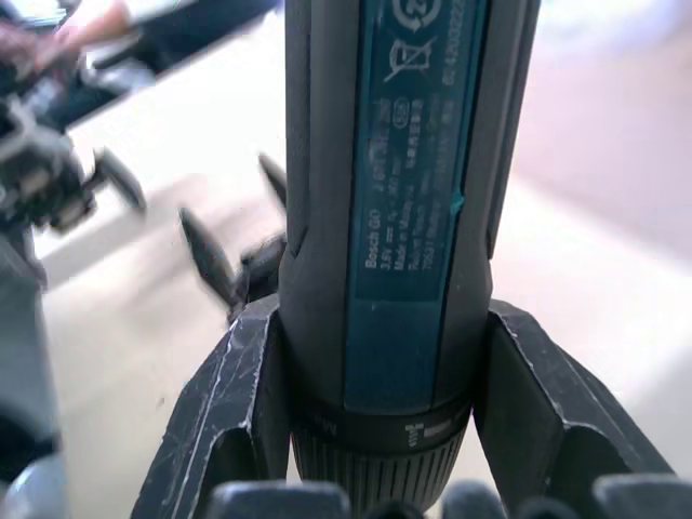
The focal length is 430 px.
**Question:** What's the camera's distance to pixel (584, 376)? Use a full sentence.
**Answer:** From where the picture was taken, pixel (584, 376) is about 62 millimeters away.

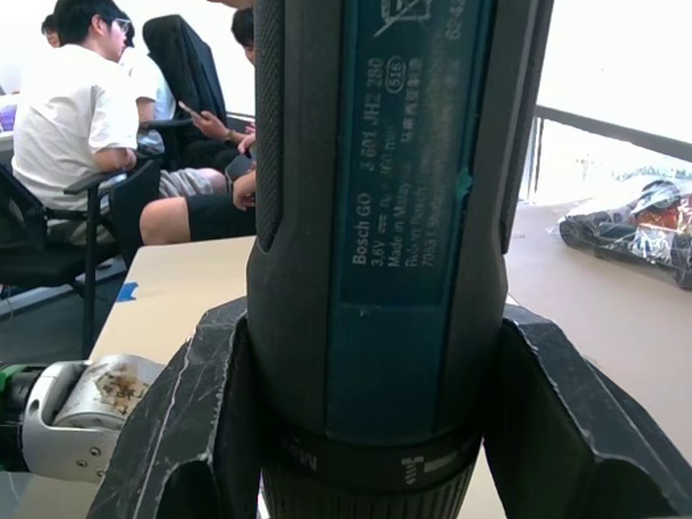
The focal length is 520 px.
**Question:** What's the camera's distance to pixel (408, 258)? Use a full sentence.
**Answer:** From where the picture was taken, pixel (408, 258) is about 61 millimeters away.

